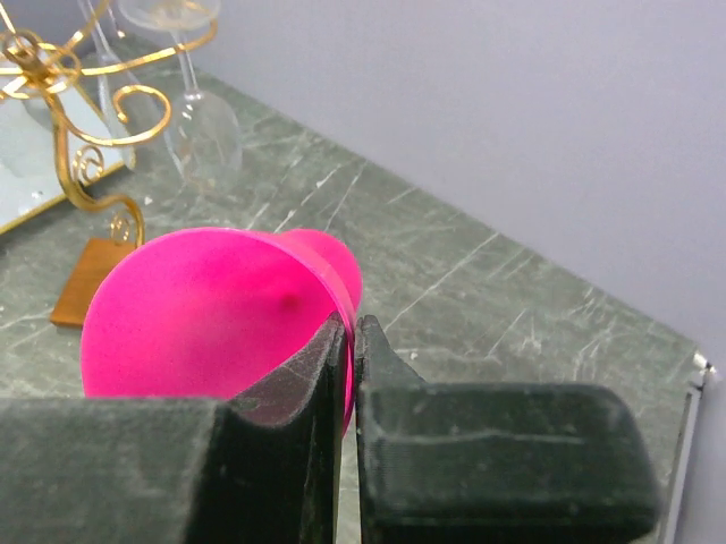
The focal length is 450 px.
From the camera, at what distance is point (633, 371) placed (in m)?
0.602

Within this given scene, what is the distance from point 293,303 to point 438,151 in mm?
526

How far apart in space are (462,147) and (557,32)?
0.198 m

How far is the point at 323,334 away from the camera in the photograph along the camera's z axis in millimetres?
119

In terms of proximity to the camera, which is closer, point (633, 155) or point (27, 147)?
point (633, 155)

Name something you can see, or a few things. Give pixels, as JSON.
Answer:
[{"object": "pink wine glass", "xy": [216, 306]}]

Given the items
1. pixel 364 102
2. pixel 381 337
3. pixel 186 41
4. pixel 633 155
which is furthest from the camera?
pixel 364 102

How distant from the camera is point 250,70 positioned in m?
0.744

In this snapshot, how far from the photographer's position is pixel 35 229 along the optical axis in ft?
1.951

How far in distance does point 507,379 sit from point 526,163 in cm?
28.1

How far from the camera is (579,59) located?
1.493 feet

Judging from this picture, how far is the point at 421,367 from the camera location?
1.857 ft

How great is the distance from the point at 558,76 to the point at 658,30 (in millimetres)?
99

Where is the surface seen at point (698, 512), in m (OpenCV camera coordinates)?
(0.388, 0.290, 0.525)

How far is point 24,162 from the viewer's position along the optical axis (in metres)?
0.579

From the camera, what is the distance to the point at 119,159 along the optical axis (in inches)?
25.19

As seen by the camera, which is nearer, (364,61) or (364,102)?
(364,61)

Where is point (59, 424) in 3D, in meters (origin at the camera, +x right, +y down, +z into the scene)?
(-0.023, 0.011, 0.032)
